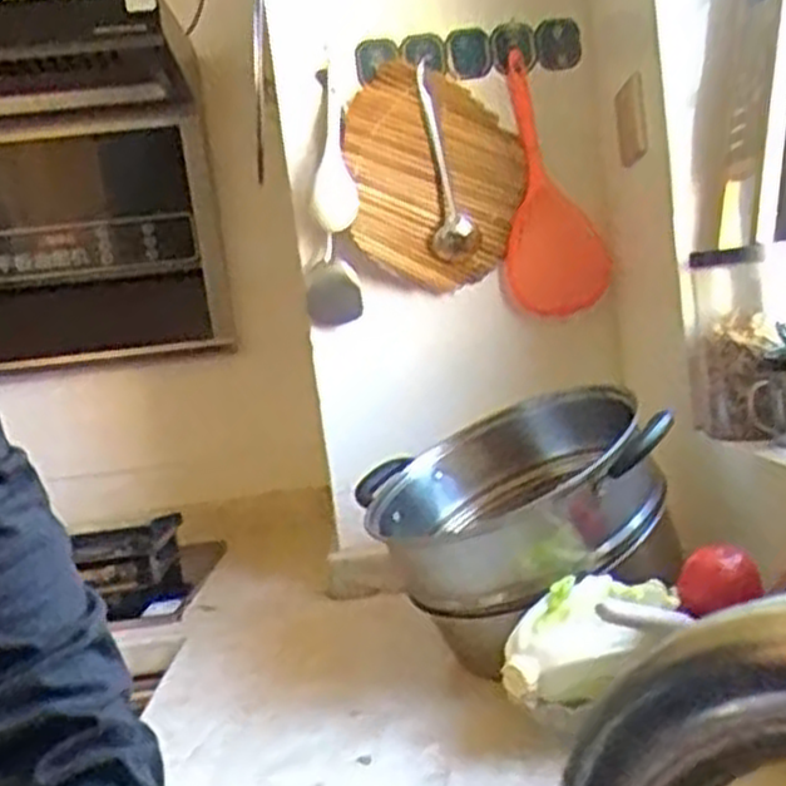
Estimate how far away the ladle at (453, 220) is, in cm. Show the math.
Edge pixels: (425, 64), (443, 261)
True size ~ 25.6 cm
Size in the image = sqrt((443 - 425)**2 + (261 - 64)**2) = 198 px
Focal length ~ 990 px
Distance from the camera = focal length * true size / size in the image = 990 * 25.6 / 198 = 128.0 cm
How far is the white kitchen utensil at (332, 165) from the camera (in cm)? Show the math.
Edge pixels: (331, 49), (330, 235)
True size ~ 23.6 cm
Size in the image = sqrt((331 - 330)**2 + (235 - 49)**2) = 186 px
Distance from the camera = focal length * true size / size in the image = 990 * 23.6 / 186 = 125.6 cm
